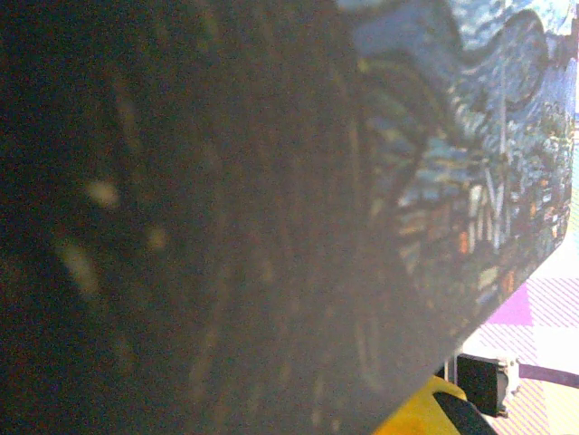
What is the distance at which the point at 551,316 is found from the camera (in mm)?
608

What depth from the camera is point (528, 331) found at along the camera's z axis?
61.0 centimetres

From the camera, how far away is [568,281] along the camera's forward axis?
62.2cm

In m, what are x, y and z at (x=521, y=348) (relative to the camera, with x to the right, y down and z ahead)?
(0.407, 0.222, 0.603)

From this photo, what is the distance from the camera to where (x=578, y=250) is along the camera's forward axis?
0.64 metres

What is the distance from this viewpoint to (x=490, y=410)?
154 mm

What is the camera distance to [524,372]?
0.19 metres

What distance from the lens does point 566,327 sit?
597mm

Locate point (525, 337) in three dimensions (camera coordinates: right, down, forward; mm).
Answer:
(416, 205, 607)

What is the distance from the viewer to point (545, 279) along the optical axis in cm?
63.4

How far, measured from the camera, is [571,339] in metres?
0.59

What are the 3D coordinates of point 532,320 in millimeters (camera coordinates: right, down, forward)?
(434, 178, 614)
